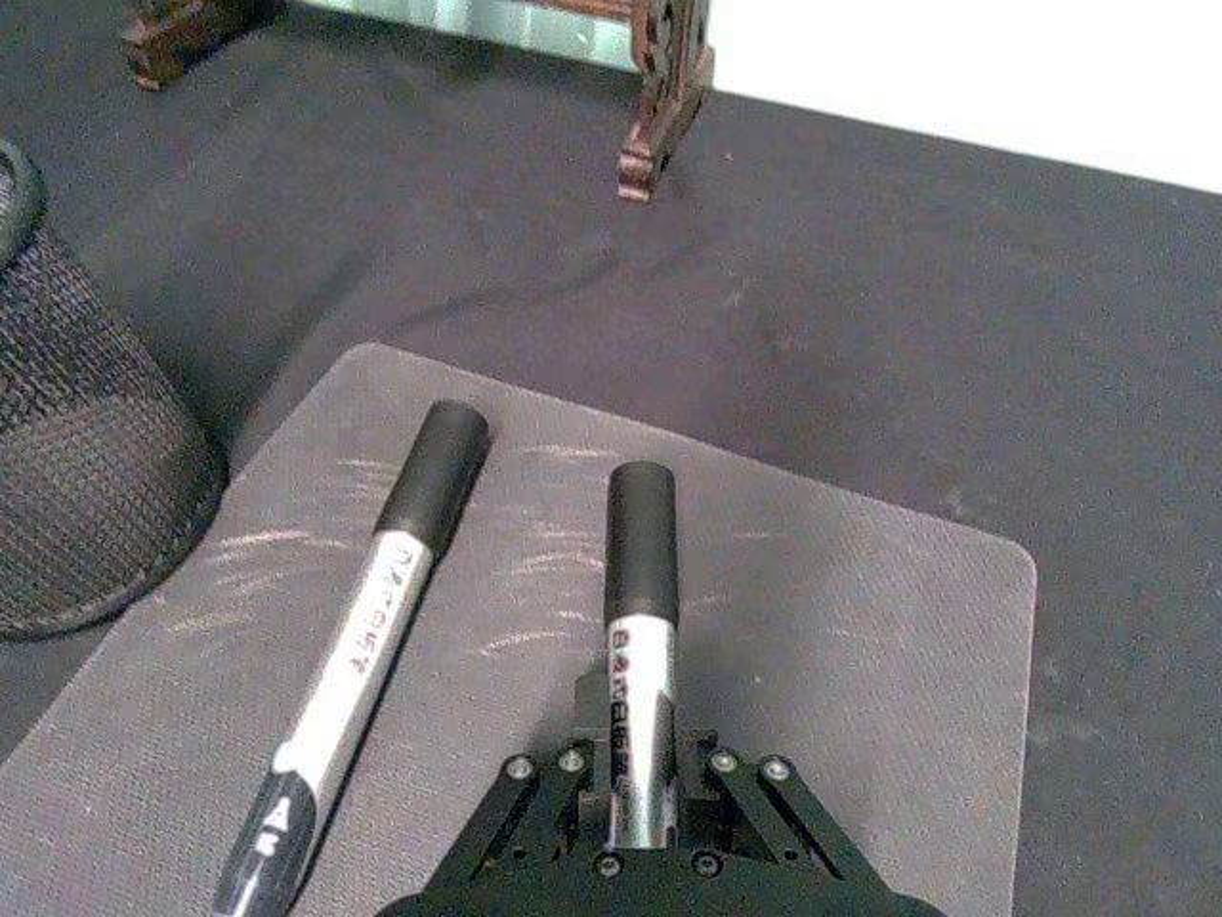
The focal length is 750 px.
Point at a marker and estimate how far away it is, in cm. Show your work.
Position in the image: (422, 511)
Edge pixels: (325, 653), (384, 679)
Span in pixels = sqrt((384 - 325)^2 + (679 - 653)^2) = 64 px
Physical span ≈ 1.6 cm
Distance from the camera = focal length * physical span / span in pixels = 750 * 1.6 / 64 = 18.8 cm
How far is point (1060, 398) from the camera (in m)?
0.251
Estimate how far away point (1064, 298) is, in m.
0.278
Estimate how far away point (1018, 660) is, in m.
0.197
